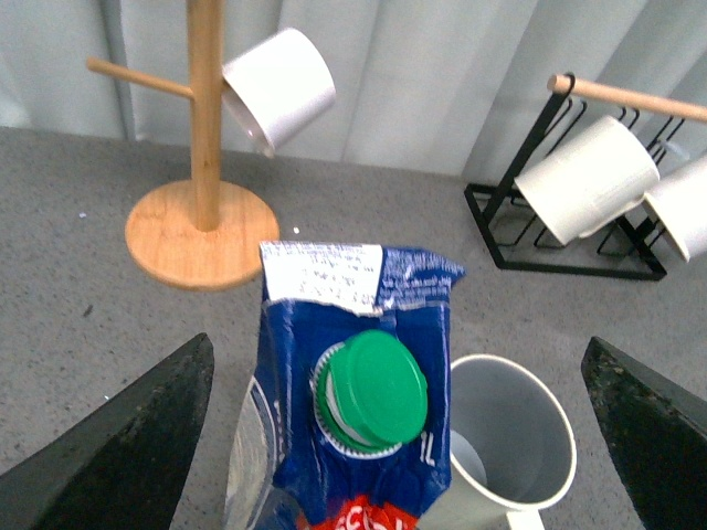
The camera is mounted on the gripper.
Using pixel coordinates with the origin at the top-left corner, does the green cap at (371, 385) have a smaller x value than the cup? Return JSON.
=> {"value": "yes"}
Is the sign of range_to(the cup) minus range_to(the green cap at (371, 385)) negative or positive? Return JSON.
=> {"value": "positive"}
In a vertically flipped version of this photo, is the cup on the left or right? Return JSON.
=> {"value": "right"}
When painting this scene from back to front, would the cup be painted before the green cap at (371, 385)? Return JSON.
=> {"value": "yes"}
